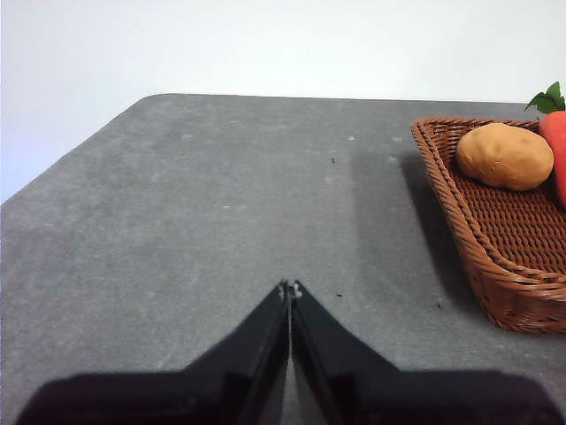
Operator: What is the distance between the camera and the spot at (476, 48)?
Options: 35.3 cm | 69.3 cm
Robot: 69.3 cm
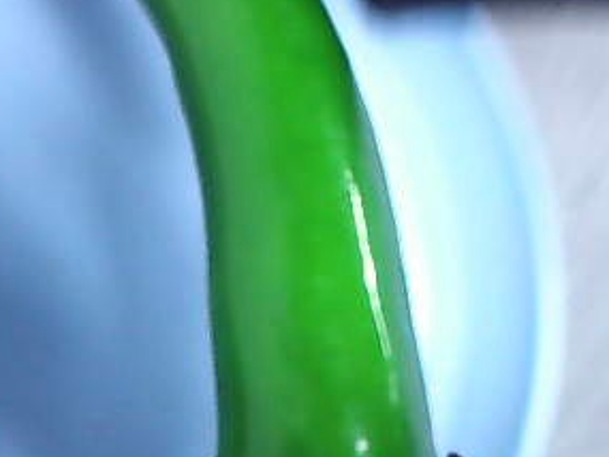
Operator: What is the distance between the camera and the spot at (283, 396)?
Options: 7.9 cm | 20.0 cm | 12.6 cm
Robot: 12.6 cm
